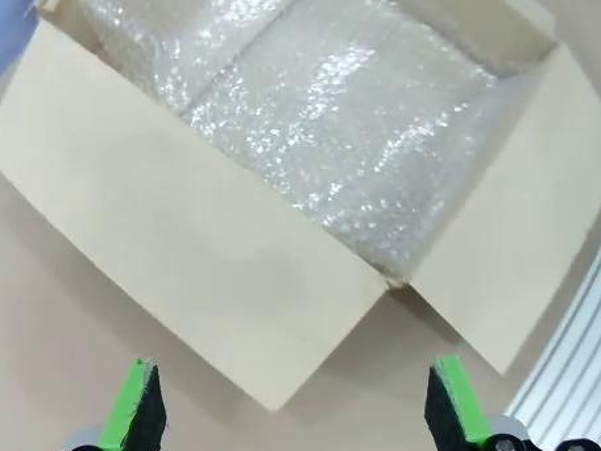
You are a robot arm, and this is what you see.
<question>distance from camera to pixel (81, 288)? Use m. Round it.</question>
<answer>0.39</answer>
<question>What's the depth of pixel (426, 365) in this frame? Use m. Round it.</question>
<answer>0.39</answer>
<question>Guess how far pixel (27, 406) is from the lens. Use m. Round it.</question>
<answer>0.36</answer>
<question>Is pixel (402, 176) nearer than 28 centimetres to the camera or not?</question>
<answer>No</answer>
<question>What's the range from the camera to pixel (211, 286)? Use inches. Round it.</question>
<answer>13</answer>
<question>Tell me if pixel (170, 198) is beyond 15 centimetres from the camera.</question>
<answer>Yes</answer>
